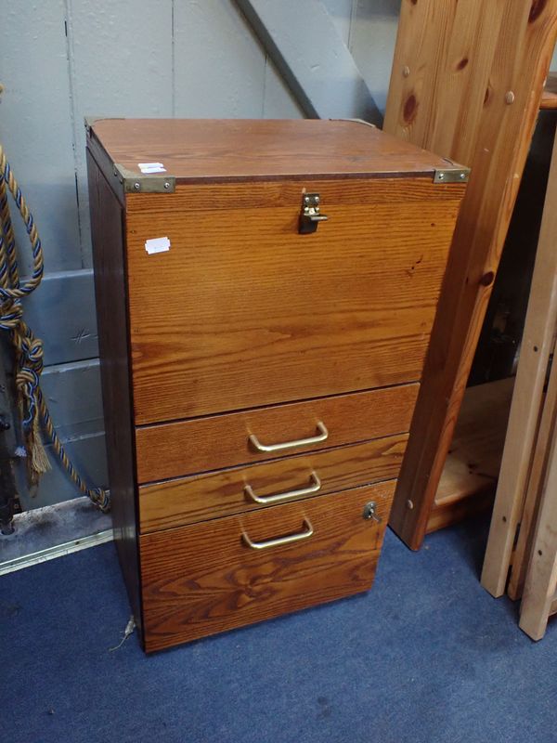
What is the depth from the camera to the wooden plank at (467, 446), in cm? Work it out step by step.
Edge pixels: (512, 378), (428, 533)
Physical size across the line of sight ~ 44.1 cm
Size in the image = sqrt((512 - 428)**2 + (533 - 378)**2) = 176 px
Focal length ~ 630 px
Depth = focal length * physical size / size in the image = 630 * 44.1 / 176 = 157.9 cm
